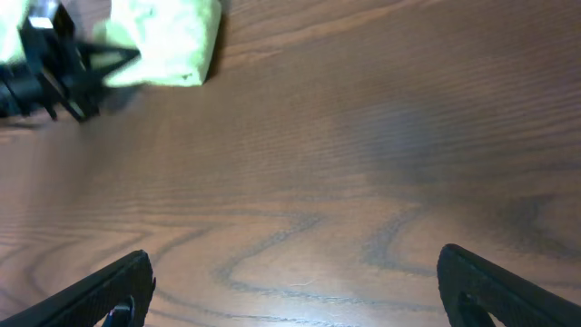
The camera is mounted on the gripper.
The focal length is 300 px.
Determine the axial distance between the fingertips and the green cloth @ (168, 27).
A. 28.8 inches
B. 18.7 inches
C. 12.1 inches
C.
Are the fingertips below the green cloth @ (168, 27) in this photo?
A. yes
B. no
A.
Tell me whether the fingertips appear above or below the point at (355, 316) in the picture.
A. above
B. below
A.
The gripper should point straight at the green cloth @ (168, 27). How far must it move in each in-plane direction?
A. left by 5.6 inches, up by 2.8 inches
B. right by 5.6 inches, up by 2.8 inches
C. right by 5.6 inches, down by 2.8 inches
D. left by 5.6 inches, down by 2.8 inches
A.
